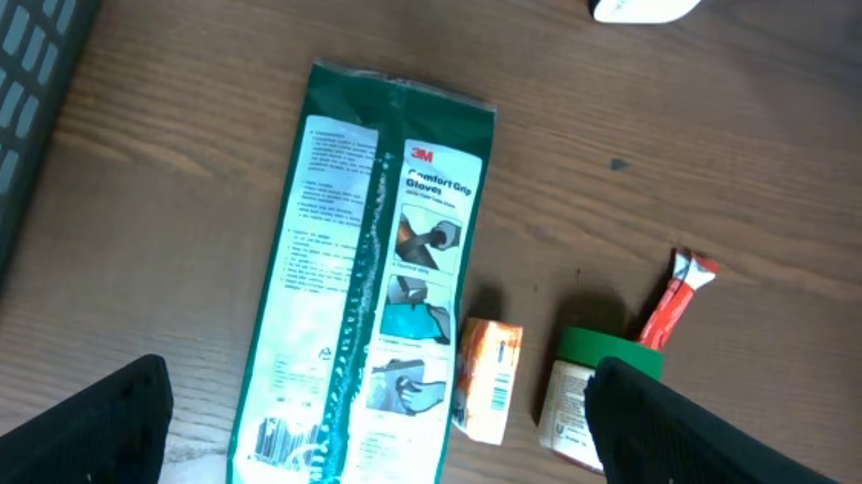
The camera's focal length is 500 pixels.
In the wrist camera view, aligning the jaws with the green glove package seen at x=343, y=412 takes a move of 2.0 centimetres left and 17.9 centimetres down.
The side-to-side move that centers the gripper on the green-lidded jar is 15.0 centimetres right.
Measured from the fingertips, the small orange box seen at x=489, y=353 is 24.5 centimetres away.
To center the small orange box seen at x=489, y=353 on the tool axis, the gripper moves 7.4 centimetres right and 15.3 centimetres down.
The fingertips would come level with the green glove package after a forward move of 15.2 centimetres.
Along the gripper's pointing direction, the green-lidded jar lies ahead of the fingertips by 19.9 centimetres.
